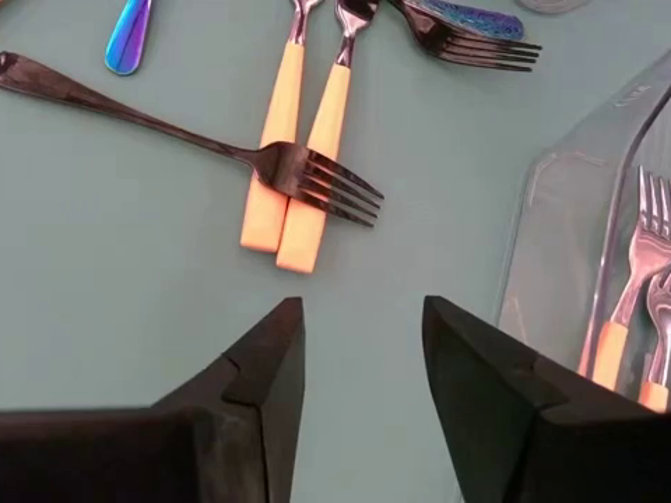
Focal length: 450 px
Input: What's the distance between the spot at pixel (376,278) and the dark fork at (179,137)? Use cm.
Output: ~12.1 cm.
Input: What distance separates the spot at pixel (148,218) from the spot at pixel (35,407)? Use cm.
Output: ~9.8 cm.
Input: Work out how far the dark fork at (179,137) is from the camera's viewpoint. Use cm.
Output: ~22.3 cm.
Input: Give the depth of the spot at pixel (312,306) relative to the camera. Use cm.
Output: ~22.2 cm.
Input: Looking at this photo, what's the depth of the spot at pixel (148,218)? Use cm.
Output: ~21.6 cm.
Input: Depth comparison between the spot at pixel (35,407) and the spot at pixel (565,305): which is farther?
Output: The spot at pixel (565,305).
